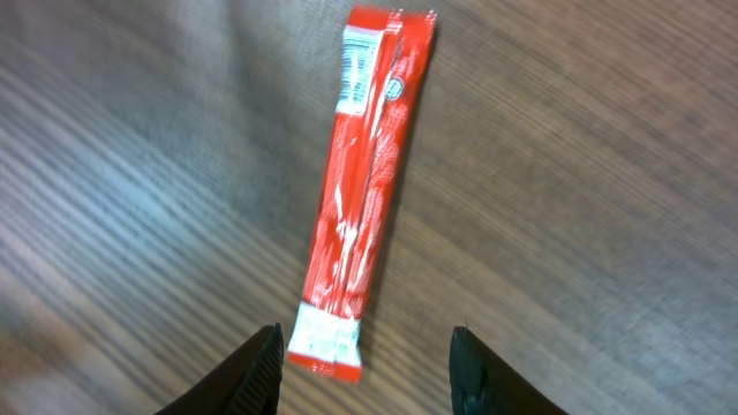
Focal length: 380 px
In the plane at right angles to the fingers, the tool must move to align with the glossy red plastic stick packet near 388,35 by 0 in right and 3 in up.
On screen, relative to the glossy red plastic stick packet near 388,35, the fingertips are lower.
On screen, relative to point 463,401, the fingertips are higher.
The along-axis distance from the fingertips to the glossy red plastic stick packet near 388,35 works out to 3 in.
